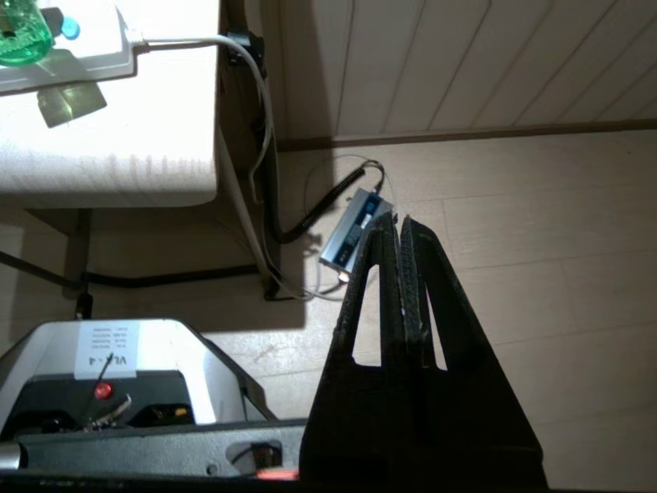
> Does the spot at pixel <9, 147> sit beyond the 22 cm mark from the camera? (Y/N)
Y
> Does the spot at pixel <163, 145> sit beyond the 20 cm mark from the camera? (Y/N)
Y
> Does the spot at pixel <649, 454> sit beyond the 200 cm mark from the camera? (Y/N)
N
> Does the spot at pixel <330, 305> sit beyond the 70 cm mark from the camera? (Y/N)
Y
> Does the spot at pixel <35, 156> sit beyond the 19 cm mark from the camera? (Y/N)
Y
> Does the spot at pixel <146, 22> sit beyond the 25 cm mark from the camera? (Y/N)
Y
